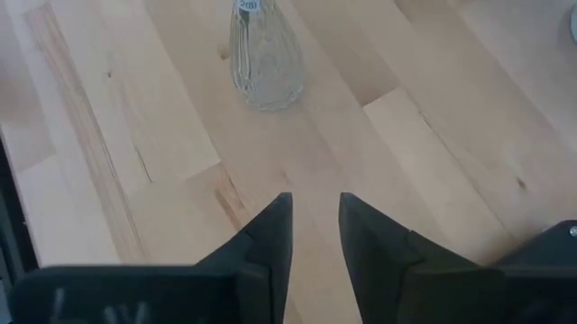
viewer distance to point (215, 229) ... 26 cm.
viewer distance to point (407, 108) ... 28 cm.
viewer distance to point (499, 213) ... 25 cm.
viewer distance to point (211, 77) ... 29 cm.
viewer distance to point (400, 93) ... 28 cm.
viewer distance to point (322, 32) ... 30 cm.
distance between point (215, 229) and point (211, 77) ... 15 cm.
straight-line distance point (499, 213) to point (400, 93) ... 14 cm.
